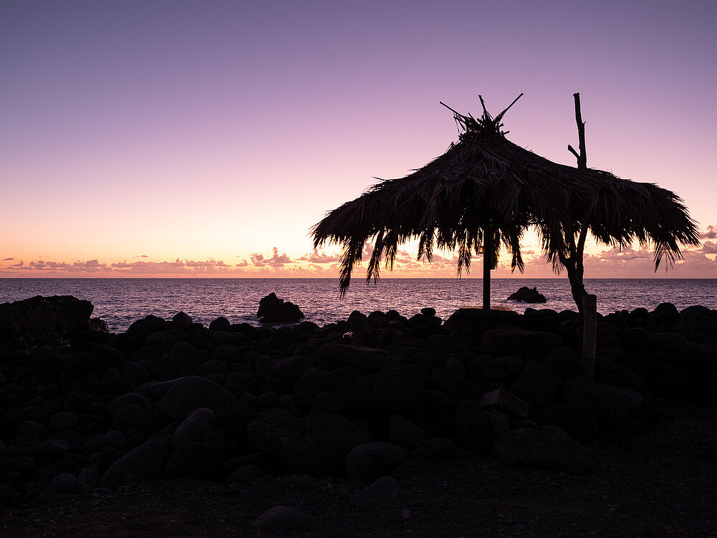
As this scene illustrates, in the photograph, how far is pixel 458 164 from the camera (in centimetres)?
867

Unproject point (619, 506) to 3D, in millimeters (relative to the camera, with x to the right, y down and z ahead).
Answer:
(2318, 2107, 4320)

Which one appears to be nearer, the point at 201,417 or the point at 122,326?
the point at 201,417

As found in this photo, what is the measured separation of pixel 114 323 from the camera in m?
27.8

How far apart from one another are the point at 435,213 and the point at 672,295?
2845 inches

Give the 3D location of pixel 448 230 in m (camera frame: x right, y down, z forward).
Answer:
(1.89, -0.82, 10.25)

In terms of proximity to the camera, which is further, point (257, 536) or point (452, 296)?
point (452, 296)

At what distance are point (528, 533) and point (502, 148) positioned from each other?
7149 mm

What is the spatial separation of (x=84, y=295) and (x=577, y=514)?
68097 millimetres

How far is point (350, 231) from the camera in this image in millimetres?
8897

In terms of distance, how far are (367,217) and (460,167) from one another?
185cm

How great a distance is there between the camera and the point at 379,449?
5213mm

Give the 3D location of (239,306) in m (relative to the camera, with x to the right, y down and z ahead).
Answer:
(-10.56, 3.30, 42.88)

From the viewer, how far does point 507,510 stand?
4.26m

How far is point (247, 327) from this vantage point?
42.3 ft

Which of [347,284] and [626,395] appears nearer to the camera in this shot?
[626,395]

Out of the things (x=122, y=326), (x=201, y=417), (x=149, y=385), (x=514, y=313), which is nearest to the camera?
(x=201, y=417)

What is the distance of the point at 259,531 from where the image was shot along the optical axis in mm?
3908

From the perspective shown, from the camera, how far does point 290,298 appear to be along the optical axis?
59.8 meters

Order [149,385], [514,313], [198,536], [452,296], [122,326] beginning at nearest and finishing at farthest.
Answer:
1. [198,536]
2. [149,385]
3. [514,313]
4. [122,326]
5. [452,296]

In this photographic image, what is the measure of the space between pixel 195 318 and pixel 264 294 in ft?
126

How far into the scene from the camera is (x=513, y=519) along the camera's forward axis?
4.07 m

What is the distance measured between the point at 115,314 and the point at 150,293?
34.3 meters
